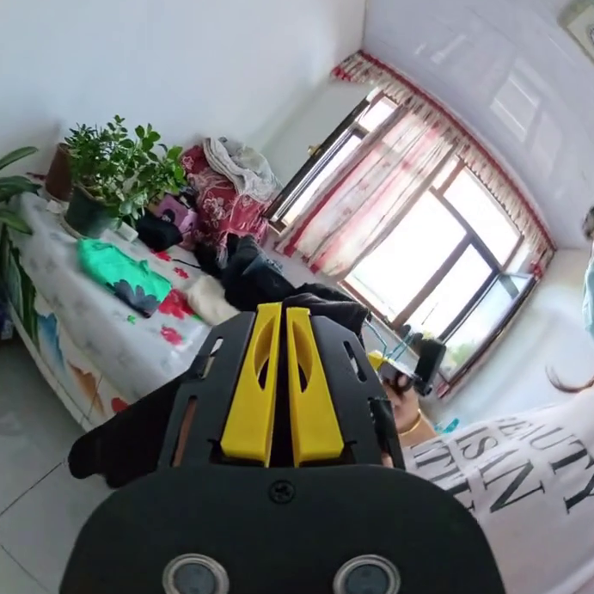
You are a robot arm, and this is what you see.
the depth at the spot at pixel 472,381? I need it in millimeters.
2464 mm
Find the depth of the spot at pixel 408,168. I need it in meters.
2.374 m
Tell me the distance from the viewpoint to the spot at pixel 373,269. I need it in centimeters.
279.0 cm
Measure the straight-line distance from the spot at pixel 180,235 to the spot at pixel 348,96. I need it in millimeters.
2297 mm
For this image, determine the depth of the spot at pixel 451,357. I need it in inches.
105.7 in
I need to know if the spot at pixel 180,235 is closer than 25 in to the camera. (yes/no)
no
